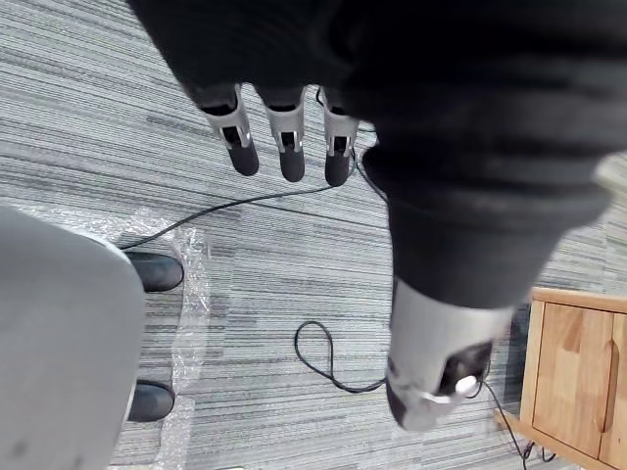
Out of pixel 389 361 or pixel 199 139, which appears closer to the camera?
pixel 389 361

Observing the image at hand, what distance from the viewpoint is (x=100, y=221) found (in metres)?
0.520

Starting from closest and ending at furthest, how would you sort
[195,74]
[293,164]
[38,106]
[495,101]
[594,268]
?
[495,101]
[195,74]
[293,164]
[38,106]
[594,268]

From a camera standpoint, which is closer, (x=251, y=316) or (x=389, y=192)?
(x=389, y=192)

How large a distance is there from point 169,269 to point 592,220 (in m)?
0.584

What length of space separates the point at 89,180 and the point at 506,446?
1312 millimetres

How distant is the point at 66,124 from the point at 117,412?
55.2cm

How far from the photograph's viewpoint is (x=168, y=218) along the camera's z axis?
0.559m

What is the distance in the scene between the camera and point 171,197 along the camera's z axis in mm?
561

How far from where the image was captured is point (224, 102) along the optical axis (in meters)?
0.113

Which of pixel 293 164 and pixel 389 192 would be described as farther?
pixel 293 164

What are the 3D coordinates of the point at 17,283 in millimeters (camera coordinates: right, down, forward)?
(-118, 15, 115)

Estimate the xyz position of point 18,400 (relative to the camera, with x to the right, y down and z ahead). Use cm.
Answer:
(-11.4, 5.9, 11.1)

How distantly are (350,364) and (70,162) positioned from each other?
682 millimetres

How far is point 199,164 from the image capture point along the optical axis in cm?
57.9

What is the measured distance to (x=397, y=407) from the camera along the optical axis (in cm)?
8.7

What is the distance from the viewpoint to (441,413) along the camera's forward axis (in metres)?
0.080

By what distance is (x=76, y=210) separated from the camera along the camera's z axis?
50.7cm

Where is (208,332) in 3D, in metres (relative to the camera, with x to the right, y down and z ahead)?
(-0.219, 0.170, 0.579)

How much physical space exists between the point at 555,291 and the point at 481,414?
42.2cm

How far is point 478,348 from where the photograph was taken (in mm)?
63

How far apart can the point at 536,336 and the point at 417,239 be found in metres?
0.987

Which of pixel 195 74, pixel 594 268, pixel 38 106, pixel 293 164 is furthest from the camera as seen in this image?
pixel 594 268
